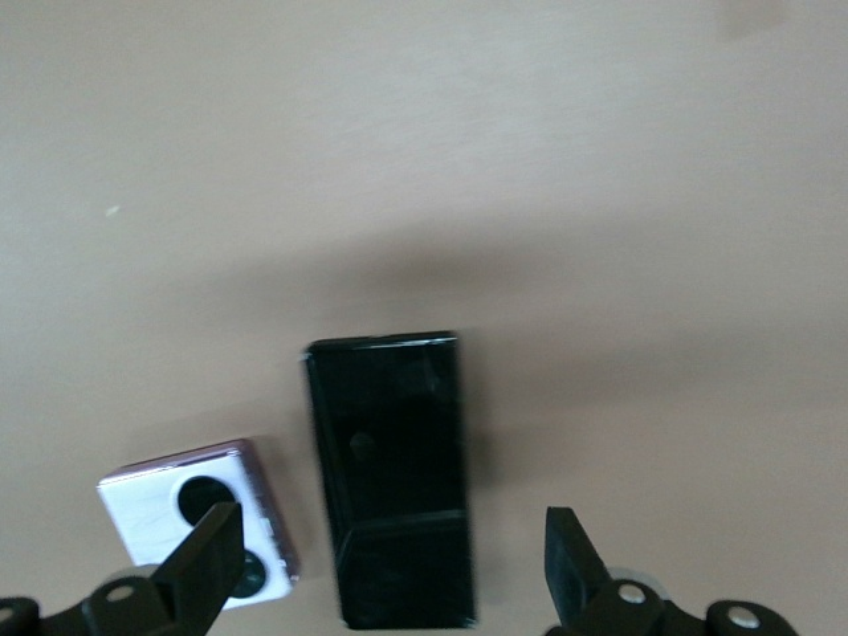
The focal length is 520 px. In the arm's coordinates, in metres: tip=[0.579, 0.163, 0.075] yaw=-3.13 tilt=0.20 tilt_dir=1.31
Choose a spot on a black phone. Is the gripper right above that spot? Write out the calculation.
Black phone: pixel (387, 396)
Going straight down, the gripper lands at: (413, 416)
Offset right in the picture: about -0.012 m
Offset up in the picture: about 0.009 m
Picture right, in the arm's axes = (cos(yaw), sin(yaw)) = (cos(-3.13), sin(-3.13)) = (-1.000, -0.012)
Picture up, in the arm's axes = (-sin(yaw), cos(yaw)) = (0.012, -1.000)
Move = offset right * picture right + offset up * picture up = -0.012 * (-1.000, -0.012) + 0.009 * (0.012, -1.000) = (0.012, -0.009) m
New position = tip + move = (0.579, 0.163) + (0.012, -0.009) = (0.591, 0.154) m
Length of the move = sqrt(0.012^2 + (-0.009)^2) = 0.015 m
Lined up (within 0.02 m)? 0.015 < 0.02, so yes
